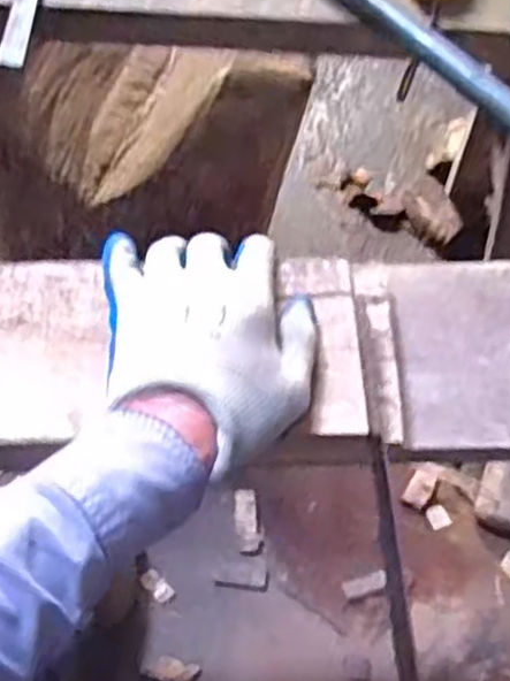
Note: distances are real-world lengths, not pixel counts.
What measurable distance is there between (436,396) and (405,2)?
34.2 centimetres

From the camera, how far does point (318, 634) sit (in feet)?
2.874

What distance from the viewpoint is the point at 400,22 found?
0.640m

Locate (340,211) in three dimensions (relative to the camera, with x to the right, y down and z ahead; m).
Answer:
(0.118, -0.181, 1.186)

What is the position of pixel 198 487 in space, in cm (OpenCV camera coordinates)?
(-2.8, 7.2, 38.9)

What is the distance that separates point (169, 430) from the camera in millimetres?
384

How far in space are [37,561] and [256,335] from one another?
166 mm

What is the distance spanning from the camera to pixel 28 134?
0.791m

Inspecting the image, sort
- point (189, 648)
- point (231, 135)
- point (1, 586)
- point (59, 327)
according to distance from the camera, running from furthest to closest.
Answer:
point (189, 648) > point (231, 135) > point (59, 327) > point (1, 586)

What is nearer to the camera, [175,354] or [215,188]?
[175,354]

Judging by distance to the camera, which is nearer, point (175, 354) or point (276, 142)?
point (175, 354)

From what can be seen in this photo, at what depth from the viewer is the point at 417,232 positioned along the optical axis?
1.160 m

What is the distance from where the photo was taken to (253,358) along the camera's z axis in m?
0.420

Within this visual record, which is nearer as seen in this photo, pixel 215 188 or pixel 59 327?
pixel 59 327

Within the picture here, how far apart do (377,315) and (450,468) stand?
0.535 m

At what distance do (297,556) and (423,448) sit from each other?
18.50 inches

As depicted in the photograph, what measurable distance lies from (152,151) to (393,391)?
17.46 inches

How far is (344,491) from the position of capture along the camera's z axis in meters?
0.968

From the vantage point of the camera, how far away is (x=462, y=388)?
1.668ft

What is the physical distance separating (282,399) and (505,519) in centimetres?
60.6

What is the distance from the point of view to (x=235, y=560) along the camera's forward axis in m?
0.904

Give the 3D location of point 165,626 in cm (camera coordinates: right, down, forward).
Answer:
(-9.8, 31.5, 86.1)

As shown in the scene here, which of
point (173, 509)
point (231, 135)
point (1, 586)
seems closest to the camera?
point (1, 586)
